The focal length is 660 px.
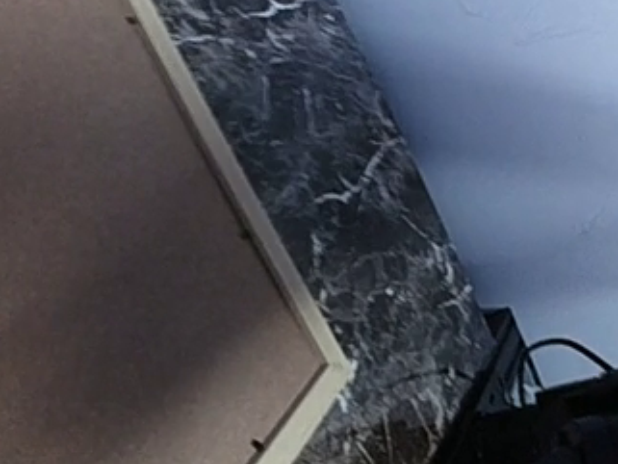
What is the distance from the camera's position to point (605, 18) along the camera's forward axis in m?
0.587

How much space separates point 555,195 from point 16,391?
582 millimetres

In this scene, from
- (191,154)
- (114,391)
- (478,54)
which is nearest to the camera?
(114,391)

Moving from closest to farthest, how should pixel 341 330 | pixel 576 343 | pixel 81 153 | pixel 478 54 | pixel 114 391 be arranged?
pixel 114 391
pixel 81 153
pixel 341 330
pixel 478 54
pixel 576 343

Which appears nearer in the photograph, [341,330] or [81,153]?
[81,153]

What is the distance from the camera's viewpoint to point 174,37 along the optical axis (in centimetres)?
41.4

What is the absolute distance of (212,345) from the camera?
32.9 centimetres

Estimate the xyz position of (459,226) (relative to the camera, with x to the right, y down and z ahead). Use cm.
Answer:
(16.8, -0.6, 72.7)

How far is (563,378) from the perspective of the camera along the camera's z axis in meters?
0.729

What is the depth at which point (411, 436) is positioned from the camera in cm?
48.7

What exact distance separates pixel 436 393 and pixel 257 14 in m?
0.344

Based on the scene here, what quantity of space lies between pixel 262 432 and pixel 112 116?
18.1 centimetres

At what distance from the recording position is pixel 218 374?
326mm

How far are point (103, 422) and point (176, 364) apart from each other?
0.170 feet

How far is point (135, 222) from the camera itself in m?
0.315

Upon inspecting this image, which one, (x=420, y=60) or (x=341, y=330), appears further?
(x=420, y=60)

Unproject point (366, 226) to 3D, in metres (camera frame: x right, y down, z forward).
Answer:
(0.047, -0.005, 0.534)

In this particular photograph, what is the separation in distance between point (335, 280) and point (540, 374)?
397 mm

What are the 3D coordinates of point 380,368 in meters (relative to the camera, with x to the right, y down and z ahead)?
(0.053, 0.102, 0.482)

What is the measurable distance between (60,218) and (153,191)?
0.062 meters

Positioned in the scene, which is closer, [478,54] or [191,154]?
[191,154]

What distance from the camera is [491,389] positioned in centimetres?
61.4

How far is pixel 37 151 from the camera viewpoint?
0.280 meters
